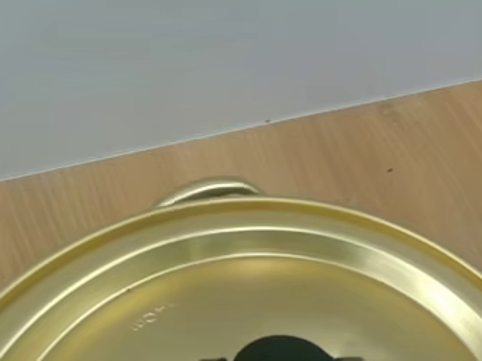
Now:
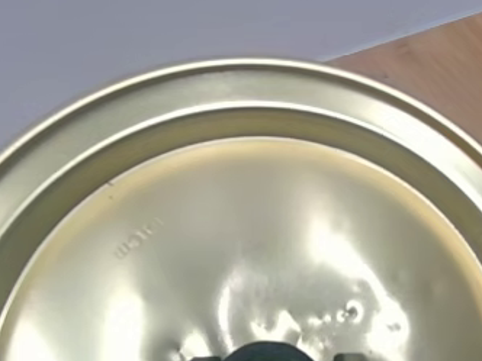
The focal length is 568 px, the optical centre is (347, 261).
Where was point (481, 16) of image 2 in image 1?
[456, 89]
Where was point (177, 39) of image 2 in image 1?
[196, 86]
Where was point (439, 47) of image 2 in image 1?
[418, 112]
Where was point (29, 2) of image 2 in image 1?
[77, 48]
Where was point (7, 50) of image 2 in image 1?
[50, 83]
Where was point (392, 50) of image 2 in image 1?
[378, 109]
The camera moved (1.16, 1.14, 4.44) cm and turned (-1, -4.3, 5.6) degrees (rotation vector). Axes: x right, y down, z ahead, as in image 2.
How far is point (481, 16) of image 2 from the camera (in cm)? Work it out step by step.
Match in image 1: (456, 89)
Lens distortion: small
Corrected for the turn = (456, 89) rotated by (1, 4.3, -5.6) degrees = (483, 63)
Parallax in y = 63 − 16 = 47 px
Pixels from centre = 63 − 261 = -198 px
Depth = (focal length × move down − pixels from centre × move ahead) ÷ parallax = (568 × 1.14 − (-198) × 4.44) ÷ 47 = (647.52 − (-879.12)) ÷ 47 = 1526.64 ÷ 47 = 32.5 cm
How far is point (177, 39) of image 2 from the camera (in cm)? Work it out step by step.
Match in image 1: (196, 86)
Lens distortion: small
Corrected for the turn = (196, 86) rotated by (1, 4.3, -5.6) degrees = (224, 92)
Parallax in y = 92 − 39 = 53 px
Pixels from centre = 92 − 261 = -169 px
Depth = (focal length × move down − pixels from centre × move ahead) ÷ parallax = (568 × 1.14 − (-169) × 4.44) ÷ 53 = (647.52 − (-750.36)) ÷ 53 = 1397.88 ÷ 53 = 26.4 cm
